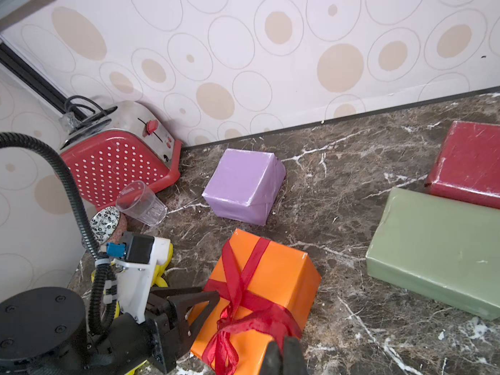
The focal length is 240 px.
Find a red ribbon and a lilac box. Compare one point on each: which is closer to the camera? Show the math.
Red ribbon: at (271, 318), depth ≈ 31.4 cm
Lilac box: at (242, 188), depth ≈ 49.5 cm
Depths: 31.4 < 49.5
Closer: red ribbon
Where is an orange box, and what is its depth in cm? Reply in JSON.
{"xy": [285, 281], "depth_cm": 33.5}
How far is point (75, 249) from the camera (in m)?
0.73
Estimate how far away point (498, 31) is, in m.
0.46
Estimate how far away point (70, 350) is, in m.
0.18
